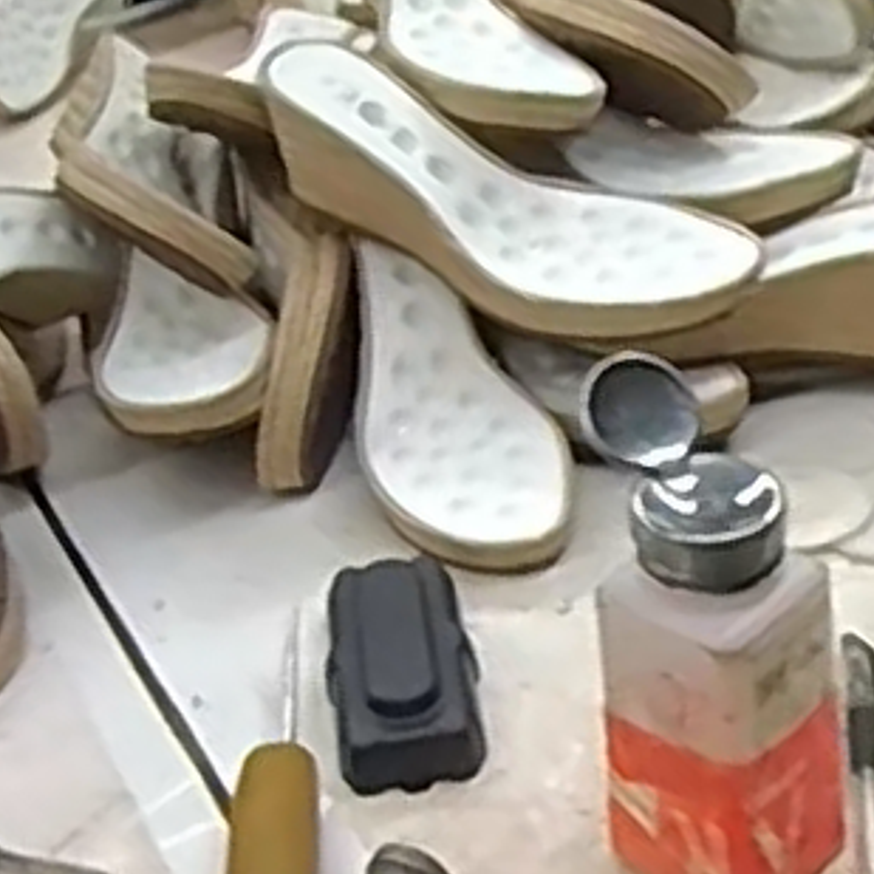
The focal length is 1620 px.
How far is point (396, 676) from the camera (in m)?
0.575
